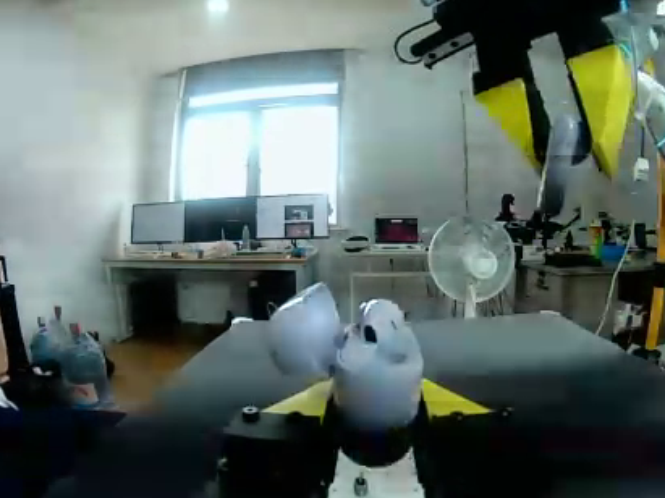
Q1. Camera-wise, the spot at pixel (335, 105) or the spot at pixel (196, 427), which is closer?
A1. spot at pixel (196, 427)

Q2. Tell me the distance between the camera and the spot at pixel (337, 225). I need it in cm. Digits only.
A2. 279

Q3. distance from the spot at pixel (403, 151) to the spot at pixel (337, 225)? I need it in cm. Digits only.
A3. 84

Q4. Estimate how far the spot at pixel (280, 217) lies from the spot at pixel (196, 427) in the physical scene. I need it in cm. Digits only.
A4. 227

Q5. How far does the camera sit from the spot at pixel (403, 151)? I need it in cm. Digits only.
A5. 274

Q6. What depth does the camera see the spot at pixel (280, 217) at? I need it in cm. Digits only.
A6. 251

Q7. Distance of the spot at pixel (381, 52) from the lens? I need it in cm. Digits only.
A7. 270

